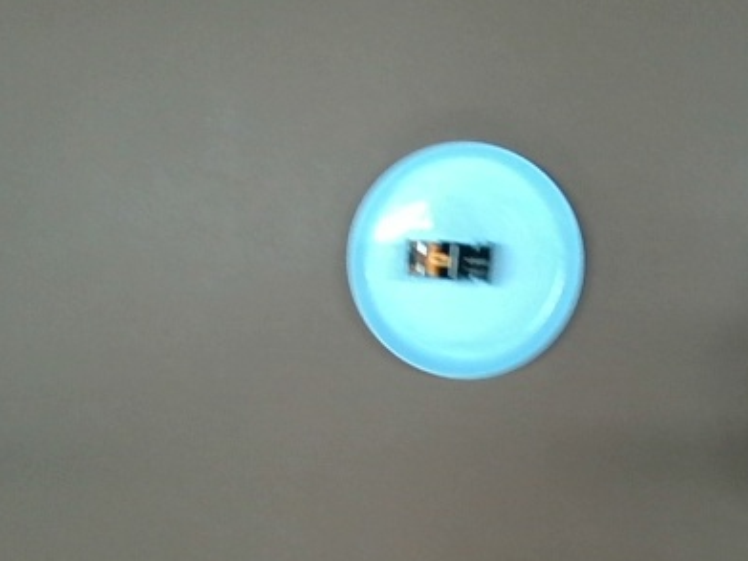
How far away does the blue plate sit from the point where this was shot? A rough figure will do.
around 59 cm

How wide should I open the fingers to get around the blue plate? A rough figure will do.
around 19 cm

